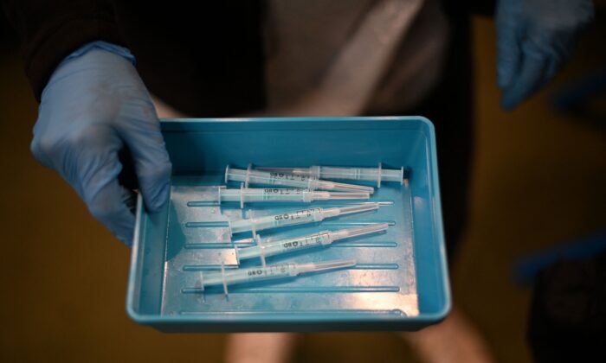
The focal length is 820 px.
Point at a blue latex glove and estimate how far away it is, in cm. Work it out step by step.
Location: (100, 131)
Edge pixels: (78, 50), (130, 244)
Size in pixels = √((130 − 78)² + (244 − 50)²) = 201 px
Actual size ≈ 14.6 cm
Depth = focal length × actual size / size in pixels = 820 × 14.6 / 201 = 59.6 cm
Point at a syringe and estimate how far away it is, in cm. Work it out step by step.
Location: (270, 271)
Edge pixels: (203, 280), (355, 263)
Size in pixels = √((355 − 203)² + (280 − 263)²) = 153 px
Actual size ≈ 11.3 cm
Depth = focal length × actual size / size in pixels = 820 × 11.3 / 153 = 60.6 cm
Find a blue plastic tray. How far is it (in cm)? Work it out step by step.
Location: (308, 298)
Edge pixels: (134, 241), (441, 223)
Size in pixels = √((441 − 134)² + (241 − 223)²) = 308 px
Actual size ≈ 22.9 cm
Depth = focal length × actual size / size in pixels = 820 × 22.9 / 308 = 61.0 cm
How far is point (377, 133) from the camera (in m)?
0.621
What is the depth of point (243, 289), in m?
0.602
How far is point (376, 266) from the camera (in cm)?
61.0
